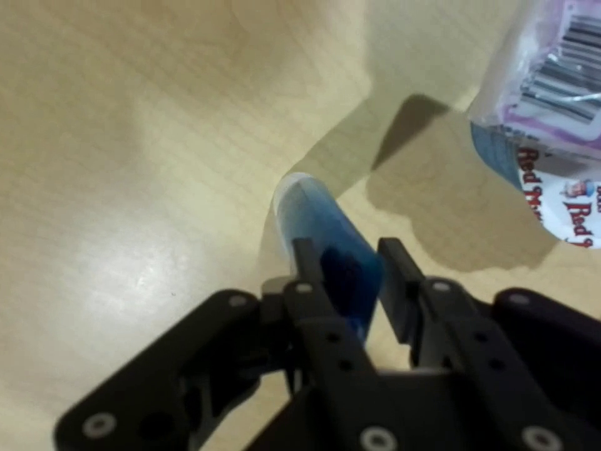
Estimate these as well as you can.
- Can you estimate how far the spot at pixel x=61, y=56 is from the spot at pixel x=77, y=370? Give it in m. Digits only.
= 0.207
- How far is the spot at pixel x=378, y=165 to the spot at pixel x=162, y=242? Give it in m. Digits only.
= 0.140
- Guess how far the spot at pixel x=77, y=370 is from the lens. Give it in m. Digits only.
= 0.311
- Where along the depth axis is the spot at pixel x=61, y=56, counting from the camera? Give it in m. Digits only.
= 0.247
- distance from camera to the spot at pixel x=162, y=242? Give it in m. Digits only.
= 0.282
